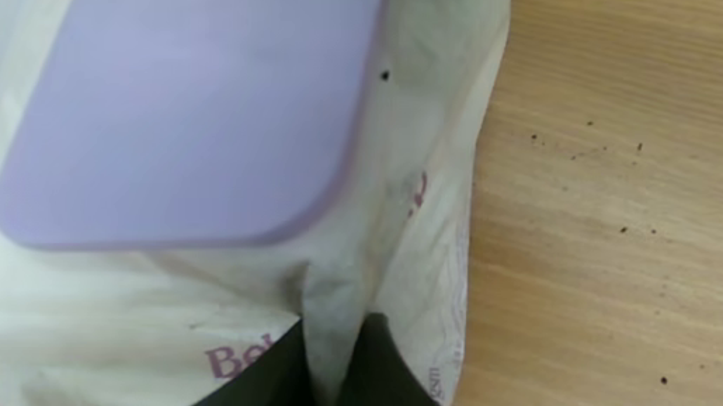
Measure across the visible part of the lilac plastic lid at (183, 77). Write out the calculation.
Actual size ≈ 6.5 cm
Endpoints: (41, 77), (374, 77)
Size in pixels = 374 − 41 = 333 px
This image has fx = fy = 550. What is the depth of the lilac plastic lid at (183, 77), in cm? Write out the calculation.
Depth = focal length × actual size ÷ size in pixels = 550 × 6.5 ÷ 333 = 10.7 cm
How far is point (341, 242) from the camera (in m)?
0.105
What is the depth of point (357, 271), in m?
0.111
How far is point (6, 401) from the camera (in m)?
0.126
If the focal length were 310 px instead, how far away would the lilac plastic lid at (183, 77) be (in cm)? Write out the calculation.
Depth = focal length × actual size ÷ size in pixels = 310 × 6.5 ÷ 333 = 6.1 cm
